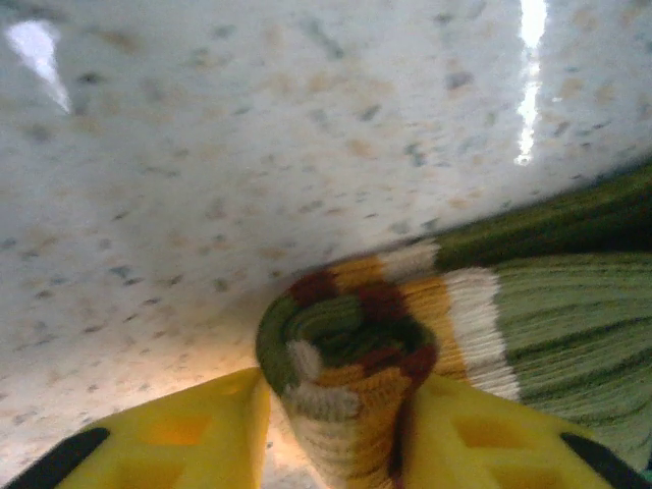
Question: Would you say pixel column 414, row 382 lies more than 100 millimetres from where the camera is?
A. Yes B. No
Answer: B.

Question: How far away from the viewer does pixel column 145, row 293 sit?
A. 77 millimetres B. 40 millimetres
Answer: A.

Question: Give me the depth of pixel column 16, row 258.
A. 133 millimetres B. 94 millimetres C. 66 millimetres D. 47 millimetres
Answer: C.

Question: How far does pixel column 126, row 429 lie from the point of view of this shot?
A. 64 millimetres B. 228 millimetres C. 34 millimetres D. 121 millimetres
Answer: A.

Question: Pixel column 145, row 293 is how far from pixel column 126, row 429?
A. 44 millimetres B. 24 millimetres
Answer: B.

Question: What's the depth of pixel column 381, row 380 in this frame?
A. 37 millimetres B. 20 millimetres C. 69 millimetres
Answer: C.

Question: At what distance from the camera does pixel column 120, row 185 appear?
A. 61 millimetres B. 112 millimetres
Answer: A.

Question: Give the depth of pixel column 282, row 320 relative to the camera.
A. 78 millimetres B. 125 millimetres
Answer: A.

